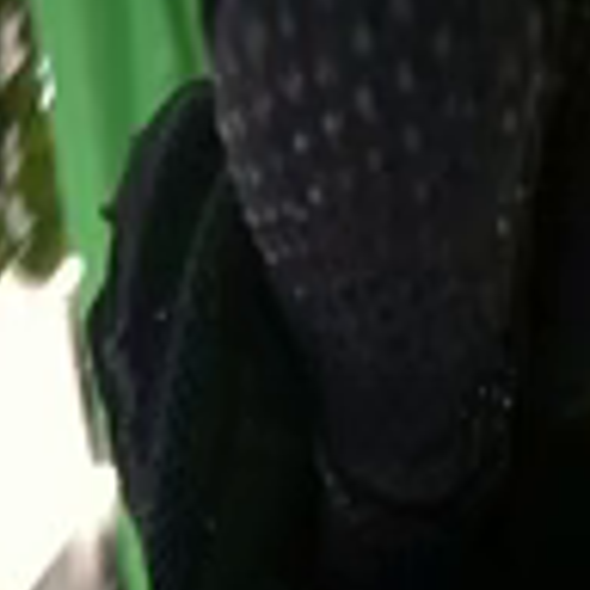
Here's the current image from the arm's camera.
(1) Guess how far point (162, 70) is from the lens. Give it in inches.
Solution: 53.6
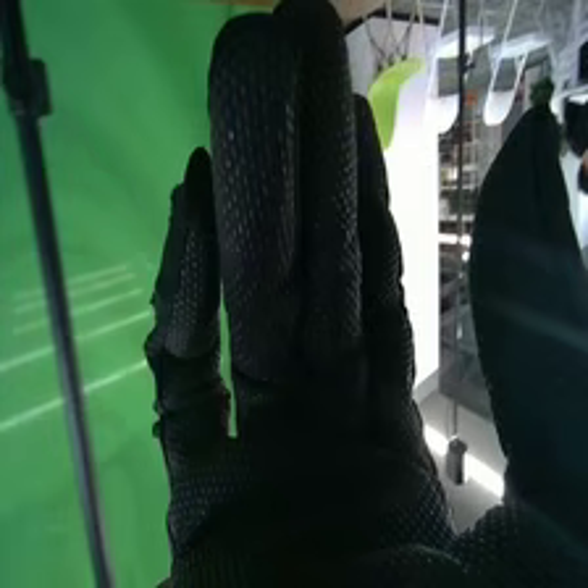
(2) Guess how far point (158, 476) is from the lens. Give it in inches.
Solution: 48.2
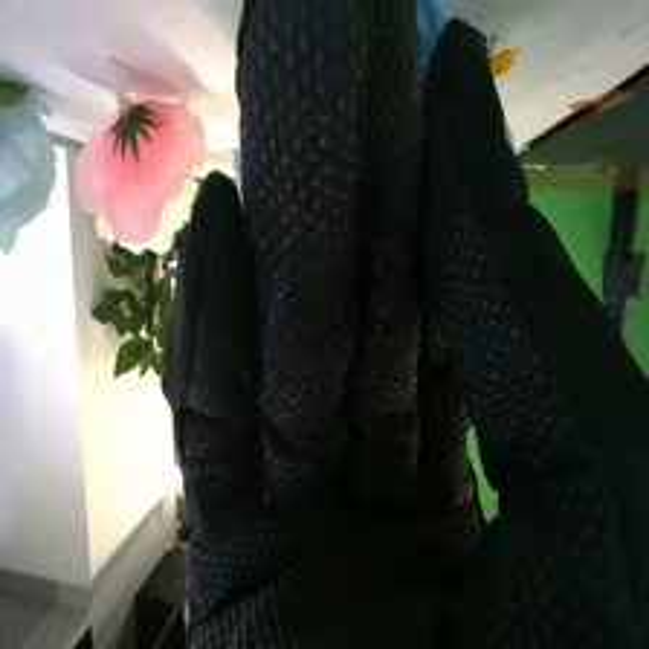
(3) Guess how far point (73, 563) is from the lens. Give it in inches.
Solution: 103.4
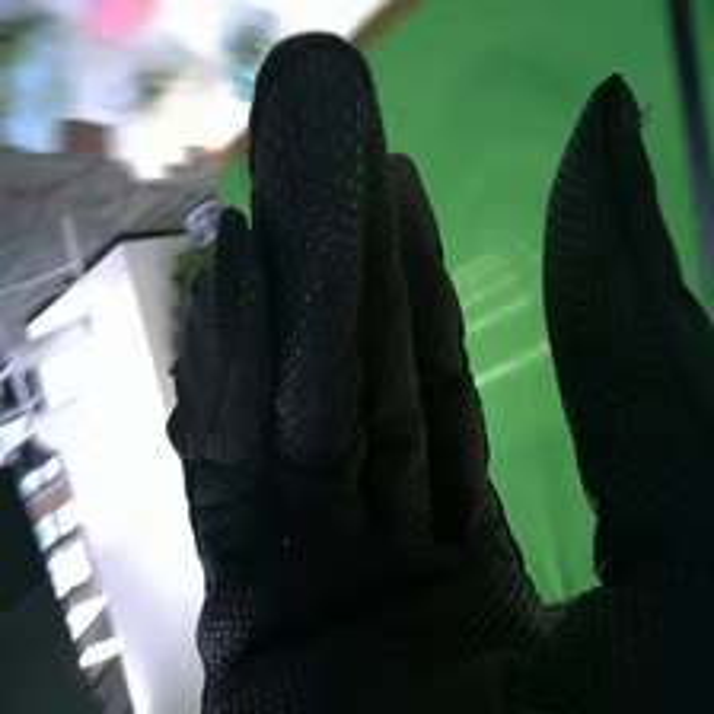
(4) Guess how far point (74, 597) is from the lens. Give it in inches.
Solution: 147.6
